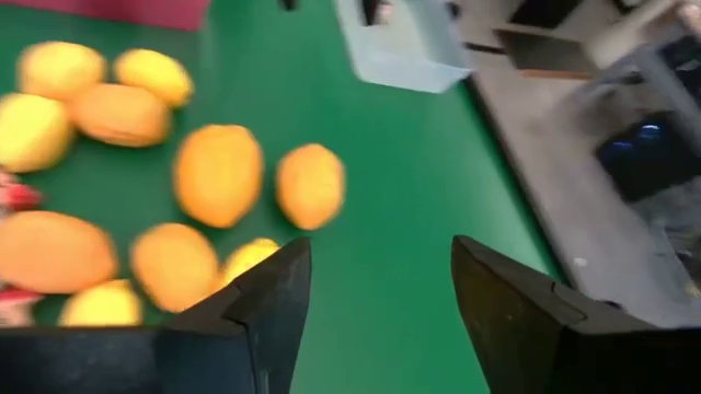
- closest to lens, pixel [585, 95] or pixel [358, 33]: pixel [358, 33]
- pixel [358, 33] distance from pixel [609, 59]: 432 cm
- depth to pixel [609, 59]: 370 cm
